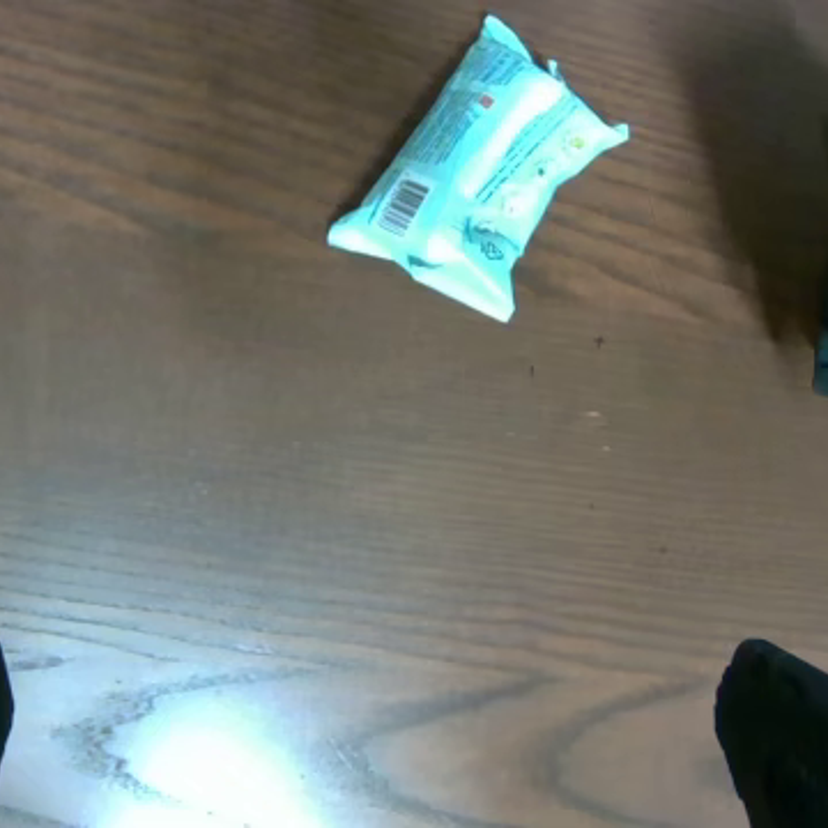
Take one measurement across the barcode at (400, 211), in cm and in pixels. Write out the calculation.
True span ≈ 2.2 cm
Opposite edges: (391, 230), (416, 181)
Apparent span = √((416 − 391)² + (230 − 181)²) = 55 px
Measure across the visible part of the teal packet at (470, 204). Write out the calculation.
True span ≈ 10.6 cm
Opposite edges: (416, 278), (563, 81)
Apparent span = √((563 − 416)² + (278 − 81)²) = 246 px
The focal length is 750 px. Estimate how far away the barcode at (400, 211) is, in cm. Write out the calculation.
Distance = focal length × true span ÷ apparent span = 750 × 2.2 ÷ 55 = 30.0 cm
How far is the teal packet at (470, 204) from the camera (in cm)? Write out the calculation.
Distance = focal length × true span ÷ apparent span = 750 × 10.6 ÷ 246 = 32.3 cm
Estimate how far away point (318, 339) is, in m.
0.334
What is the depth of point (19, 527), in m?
0.307
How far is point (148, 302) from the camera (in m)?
0.319
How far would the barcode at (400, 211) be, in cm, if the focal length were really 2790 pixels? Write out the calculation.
Distance = focal length × true span ÷ apparent span = 2790 × 2.2 ÷ 55 = 111.6 cm
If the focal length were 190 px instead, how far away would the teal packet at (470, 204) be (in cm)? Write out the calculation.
Distance = focal length × true span ÷ apparent span = 190 × 10.6 ÷ 246 = 8.2 cm
